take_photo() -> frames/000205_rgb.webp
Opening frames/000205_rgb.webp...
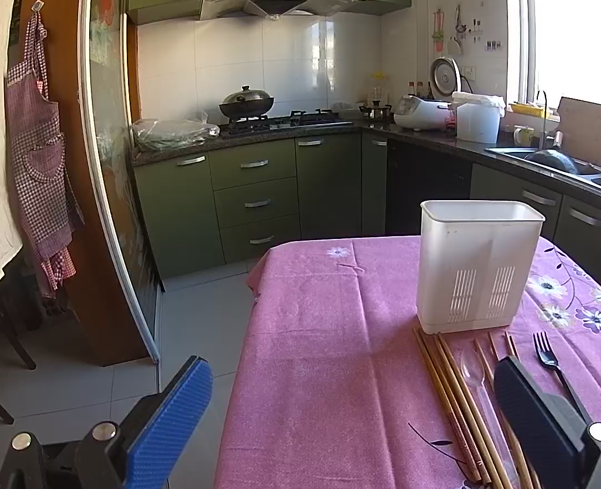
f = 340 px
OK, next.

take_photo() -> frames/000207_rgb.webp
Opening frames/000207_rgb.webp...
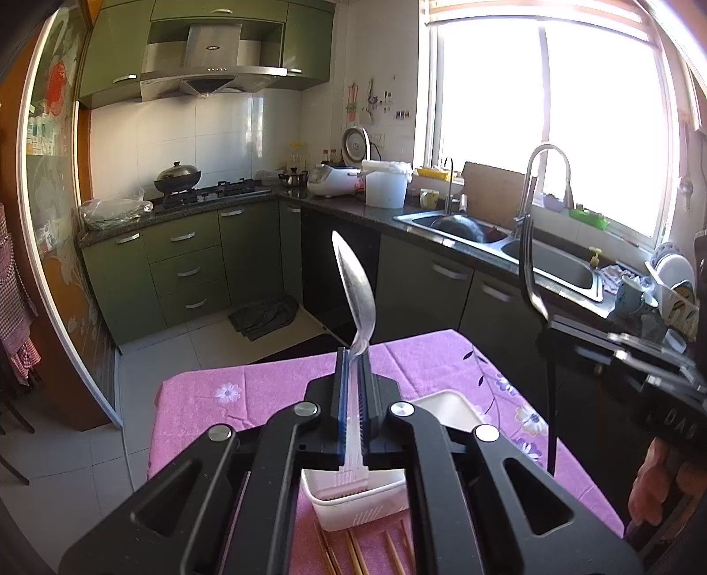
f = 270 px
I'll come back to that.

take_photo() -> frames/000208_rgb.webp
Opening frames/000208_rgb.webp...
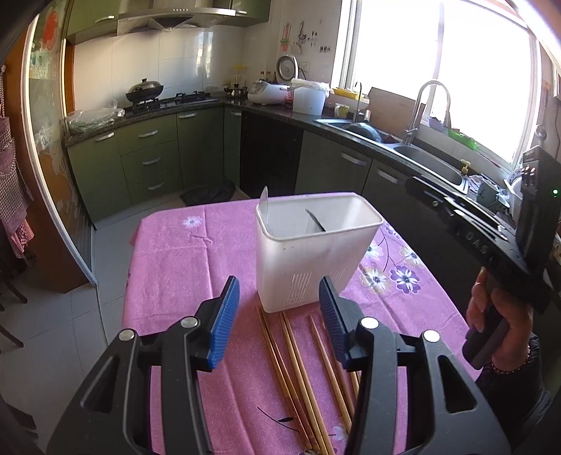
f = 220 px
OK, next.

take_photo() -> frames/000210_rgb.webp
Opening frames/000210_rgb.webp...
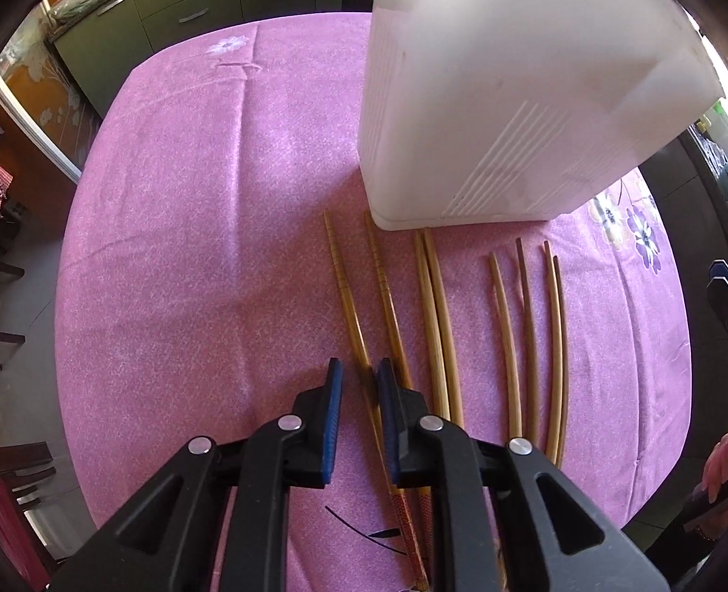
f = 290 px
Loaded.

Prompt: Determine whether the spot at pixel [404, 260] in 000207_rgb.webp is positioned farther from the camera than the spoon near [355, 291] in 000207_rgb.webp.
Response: yes

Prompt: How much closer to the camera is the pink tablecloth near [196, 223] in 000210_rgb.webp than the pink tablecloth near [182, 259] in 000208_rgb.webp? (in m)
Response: 0.22 m

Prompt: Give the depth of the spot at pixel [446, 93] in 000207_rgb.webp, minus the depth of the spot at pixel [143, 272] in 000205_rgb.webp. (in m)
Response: -0.36 m

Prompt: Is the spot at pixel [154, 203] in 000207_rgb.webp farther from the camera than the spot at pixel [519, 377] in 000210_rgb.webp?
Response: yes

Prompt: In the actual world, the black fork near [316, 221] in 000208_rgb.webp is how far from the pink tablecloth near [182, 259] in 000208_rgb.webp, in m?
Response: approximately 0.25 m

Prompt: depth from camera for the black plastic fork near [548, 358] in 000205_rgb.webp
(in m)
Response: approximately 0.32 m

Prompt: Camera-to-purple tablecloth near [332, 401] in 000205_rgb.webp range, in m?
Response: approximately 0.32 m

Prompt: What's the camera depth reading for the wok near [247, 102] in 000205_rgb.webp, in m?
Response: approximately 1.77 m

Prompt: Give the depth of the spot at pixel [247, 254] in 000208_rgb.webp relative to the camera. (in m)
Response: approximately 0.39 m

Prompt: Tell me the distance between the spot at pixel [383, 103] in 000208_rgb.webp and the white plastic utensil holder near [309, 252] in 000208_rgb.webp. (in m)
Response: approximately 1.33 m

